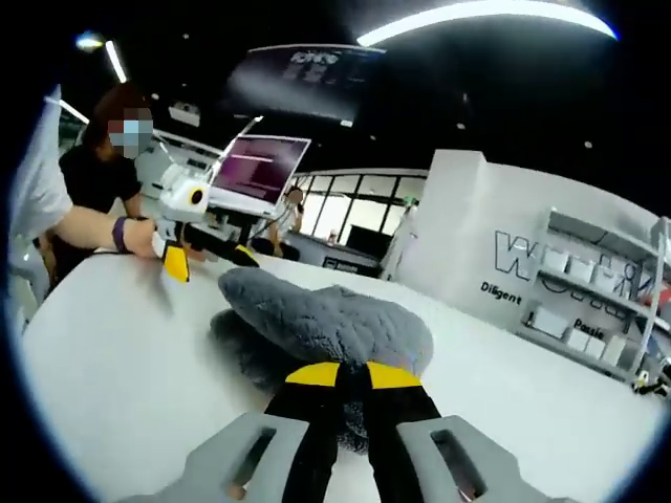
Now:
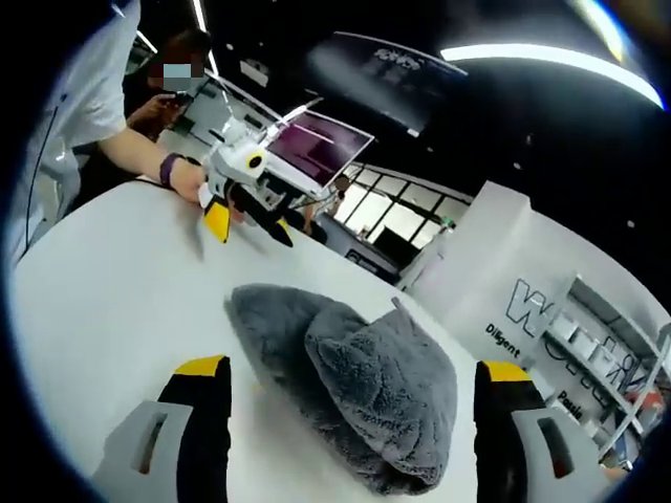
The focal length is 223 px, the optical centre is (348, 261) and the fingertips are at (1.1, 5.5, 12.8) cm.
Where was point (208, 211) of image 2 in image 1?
[164, 258]
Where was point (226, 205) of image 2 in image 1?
[181, 246]
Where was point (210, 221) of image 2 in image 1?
[169, 267]
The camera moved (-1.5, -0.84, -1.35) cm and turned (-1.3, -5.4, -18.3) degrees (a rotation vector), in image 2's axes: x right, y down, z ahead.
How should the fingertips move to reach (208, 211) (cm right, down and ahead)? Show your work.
Match in image 1: (164, 258)
Lens distortion: too large to triangulate
Depth ≈ 22.7 cm
Right of the camera ≈ -17.2 cm
Down from the camera ≈ -6.1 cm
Offset = (right, down, depth) − fingertips = (-17.2, -6.1, 22.7) − (1.1, 5.5, 12.8) = (-18.3, -11.6, 9.9) cm
Would closing now pinch that exact spot? no
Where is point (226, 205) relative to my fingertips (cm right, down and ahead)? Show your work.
Match in image 1: (181, 246)
Lens distortion: too large to triangulate
Depth ≈ 23.3 cm
Right of the camera ≈ -14.6 cm
Down from the camera ≈ -6.7 cm
Offset = (right, down, depth) − fingertips = (-14.6, -6.7, 23.3) − (1.1, 5.5, 12.8) = (-15.7, -12.2, 10.5) cm
Would closing now pinch that exact spot? no
